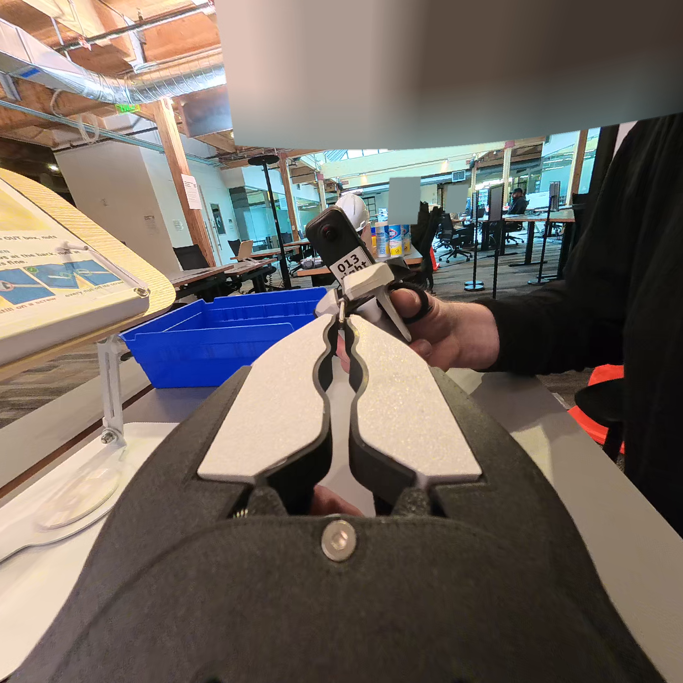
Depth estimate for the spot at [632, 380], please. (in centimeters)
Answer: 24.7
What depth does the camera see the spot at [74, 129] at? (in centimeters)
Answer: 472.6
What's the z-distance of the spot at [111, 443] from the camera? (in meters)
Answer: 0.340
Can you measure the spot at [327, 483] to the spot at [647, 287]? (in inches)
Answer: 12.4
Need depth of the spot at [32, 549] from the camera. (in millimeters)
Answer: 232
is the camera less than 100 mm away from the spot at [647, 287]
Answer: Nope
